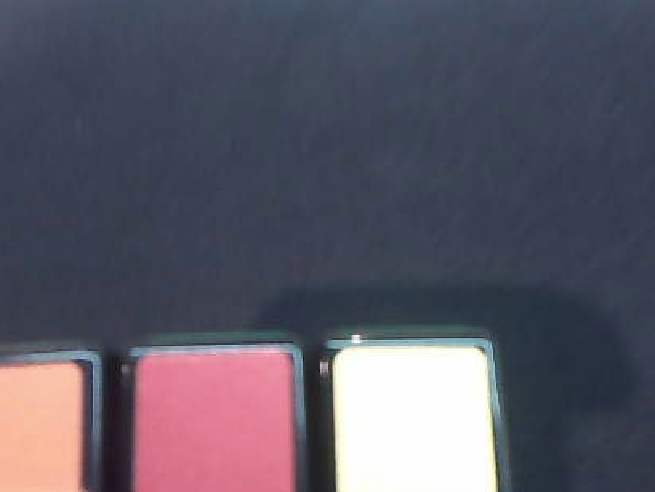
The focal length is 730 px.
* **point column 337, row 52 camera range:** 20.3 centimeters.
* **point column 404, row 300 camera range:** 17.3 centimeters.
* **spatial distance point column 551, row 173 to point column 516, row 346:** 4.4 centimeters.
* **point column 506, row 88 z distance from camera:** 19.0 centimeters.
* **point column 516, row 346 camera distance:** 16.5 centimeters.
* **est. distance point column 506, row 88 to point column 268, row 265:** 7.6 centimeters.
